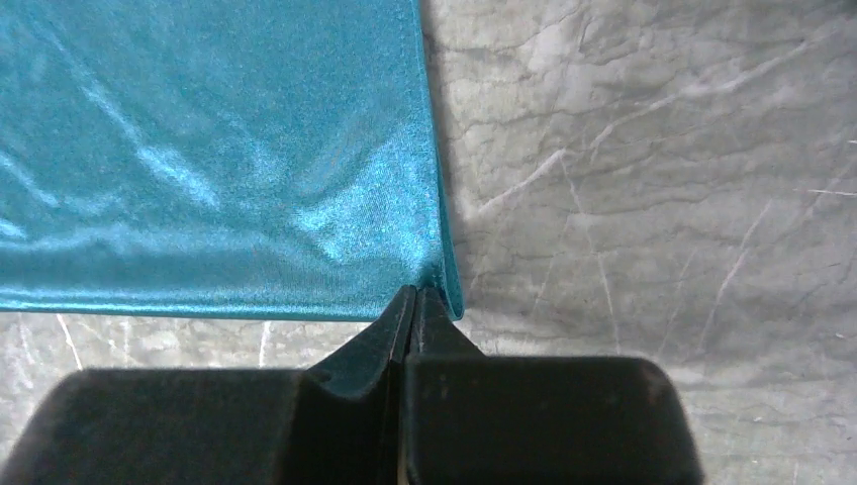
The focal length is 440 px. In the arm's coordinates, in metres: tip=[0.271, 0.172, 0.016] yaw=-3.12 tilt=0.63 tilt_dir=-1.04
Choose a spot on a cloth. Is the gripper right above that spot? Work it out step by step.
Cloth: pixel (221, 187)
Going straight down, the gripper lands at: (428, 286)
Offset right in the image ≈ -0.084 m
Offset up in the image ≈ 0.031 m
Image right, in the arm's axes = (cos(yaw), sin(yaw)) = (cos(-3.12), sin(-3.12)) = (-1.000, -0.022)
Image up, in the arm's axes = (-sin(yaw), cos(yaw)) = (0.022, -1.000)
Move = offset right · image right + offset up · image up = -0.084 · (-1.000, -0.022) + 0.031 · (0.022, -1.000) = (0.085, -0.029) m
New position = tip + move = (0.271, 0.172) + (0.085, -0.029) = (0.356, 0.143) m
Length of the move = √(0.085² + (-0.029)²) = 0.090 m
Lined up (within 0.02 m)? 0.090 ≥ 0.02, so no
